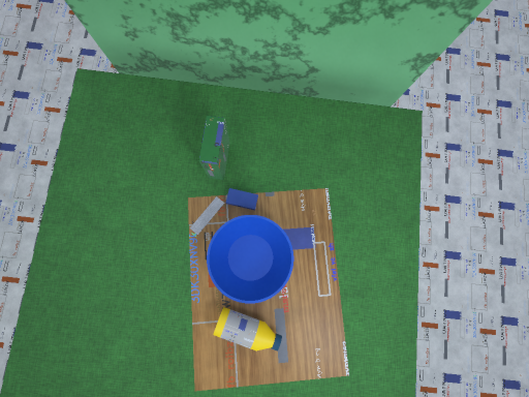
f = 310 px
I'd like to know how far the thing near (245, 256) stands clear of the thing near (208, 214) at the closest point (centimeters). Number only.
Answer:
5.7
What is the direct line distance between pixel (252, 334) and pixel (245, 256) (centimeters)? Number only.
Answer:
15.5
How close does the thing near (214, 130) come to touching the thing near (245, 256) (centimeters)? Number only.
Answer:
9.7
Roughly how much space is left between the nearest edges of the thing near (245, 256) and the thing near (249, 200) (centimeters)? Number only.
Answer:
3.4
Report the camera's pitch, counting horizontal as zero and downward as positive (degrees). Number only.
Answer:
80
